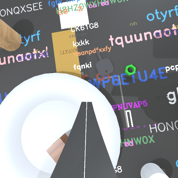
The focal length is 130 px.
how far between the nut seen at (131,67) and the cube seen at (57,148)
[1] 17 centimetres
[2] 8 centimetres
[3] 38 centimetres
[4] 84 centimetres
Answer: 1
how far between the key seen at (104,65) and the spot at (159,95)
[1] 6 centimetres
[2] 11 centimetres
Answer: 2
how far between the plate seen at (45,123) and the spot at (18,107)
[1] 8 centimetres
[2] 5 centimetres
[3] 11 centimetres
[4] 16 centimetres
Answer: 2
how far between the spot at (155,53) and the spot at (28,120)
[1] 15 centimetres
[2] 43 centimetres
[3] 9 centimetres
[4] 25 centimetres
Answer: 4
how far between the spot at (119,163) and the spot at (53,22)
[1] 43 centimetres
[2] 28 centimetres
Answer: 2
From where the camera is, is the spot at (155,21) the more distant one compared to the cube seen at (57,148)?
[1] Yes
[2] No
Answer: 1
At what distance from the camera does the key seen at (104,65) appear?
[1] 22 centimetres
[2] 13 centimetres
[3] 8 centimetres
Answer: 1
